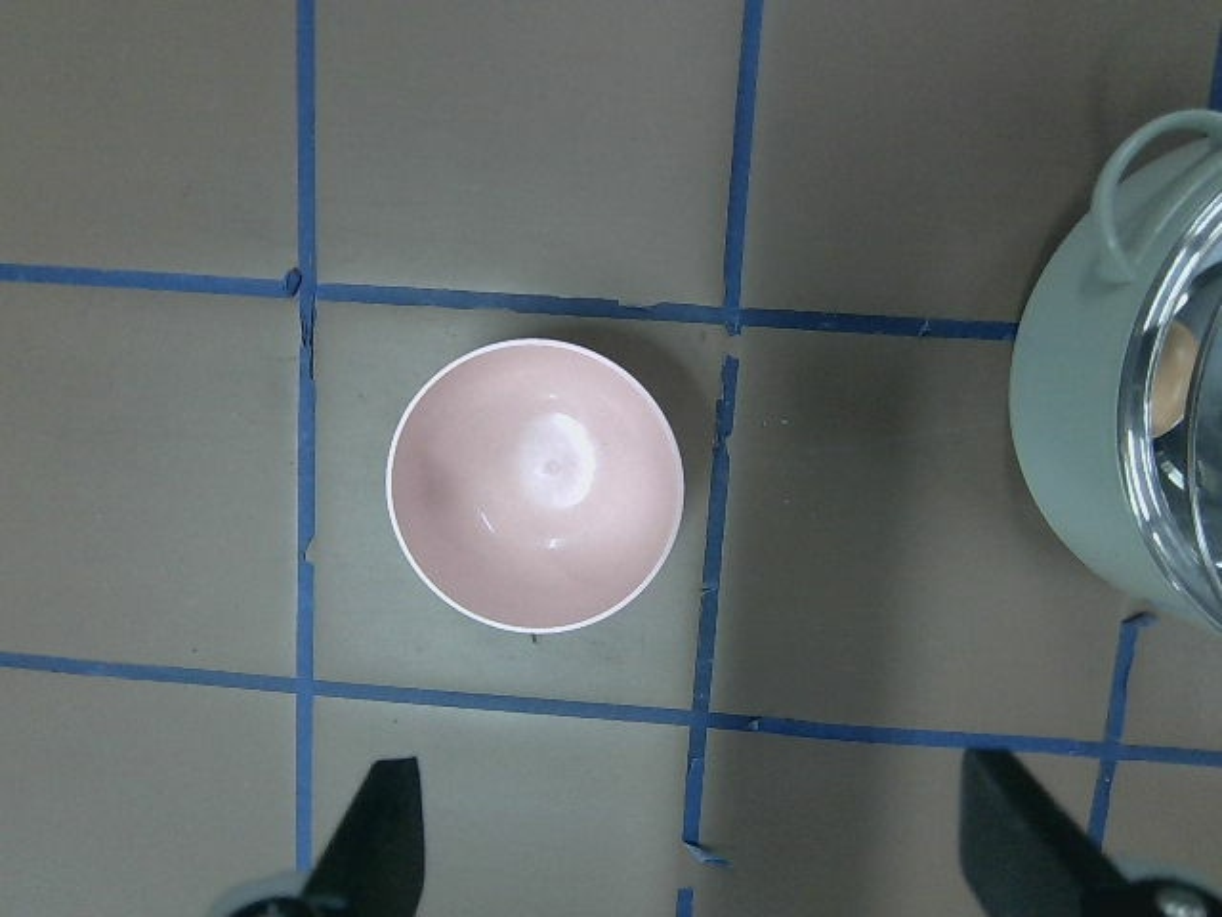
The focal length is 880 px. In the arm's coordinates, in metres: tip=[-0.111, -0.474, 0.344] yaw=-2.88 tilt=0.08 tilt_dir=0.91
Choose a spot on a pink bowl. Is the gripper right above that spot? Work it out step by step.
Pink bowl: pixel (537, 469)
Going straight down, the gripper lands at: (676, 487)
Error right in the image ≈ -0.079 m
Error up in the image ≈ 0.000 m
Image right, in the arm's axes = (cos(yaw), sin(yaw)) = (cos(-2.88), sin(-2.88)) = (-0.966, -0.259)
Image up, in the arm's axes = (-sin(yaw), cos(yaw)) = (0.259, -0.966)
Move = error right × image right + error up × image up = -0.079 × (-0.966, -0.259) + 0.000 × (0.259, -0.966) = (0.076, 0.020) m
New position = tip + move = (-0.111, -0.474) + (0.076, 0.020) = (-0.035, -0.454) m
Distance to move = √(0.076² + 0.020²) = 0.079 m
Lined up (within 0.02 m)? 0.079 ≥ 0.02, so no
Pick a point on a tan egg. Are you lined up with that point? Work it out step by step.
Tan egg: pixel (1173, 373)
Going straight down, the gripper lands at: (676, 487)
Error right in the image ≈ 0.207 m
Error up in the image ≈ 0.058 m
Image right, in the arm's axes = (cos(yaw), sin(yaw)) = (cos(-2.88), sin(-2.88)) = (-0.966, -0.259)
Image up, in the arm's axes = (-sin(yaw), cos(yaw)) = (0.259, -0.966)
Move = error right × image right + error up × image up = 0.207 × (-0.966, -0.259) + 0.058 × (0.259, -0.966) = (-0.185, -0.110) m
New position = tip + move = (-0.111, -0.474) + (-0.185, -0.110) = (-0.296, -0.584) m
Distance to move = √((-0.185)² + (-0.110)²) = 0.215 m
Lined up (within 0.02 m)? 0.215 ≥ 0.02, so no
